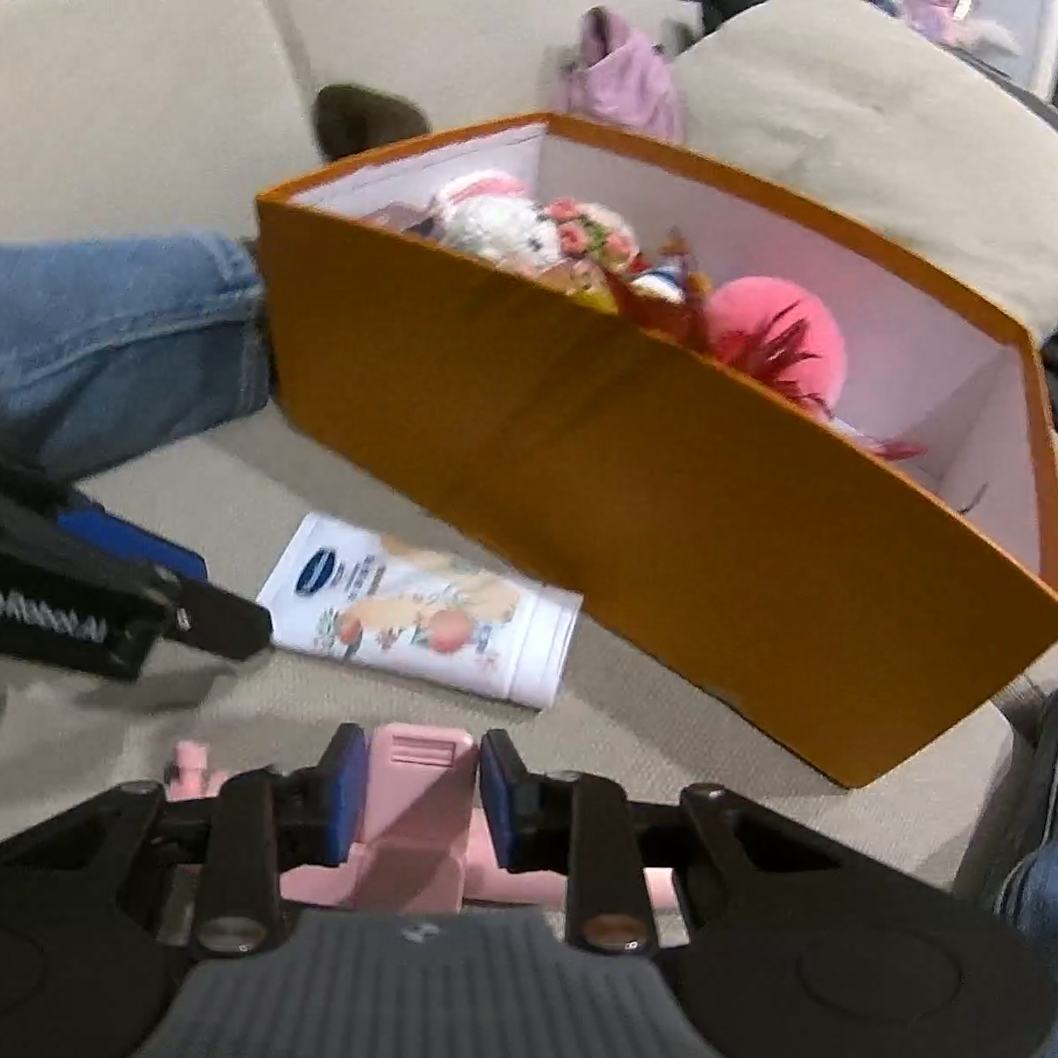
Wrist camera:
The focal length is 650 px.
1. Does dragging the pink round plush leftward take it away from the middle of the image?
No
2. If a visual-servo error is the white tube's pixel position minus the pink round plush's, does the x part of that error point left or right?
Left
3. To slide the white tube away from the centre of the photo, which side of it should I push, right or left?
Right
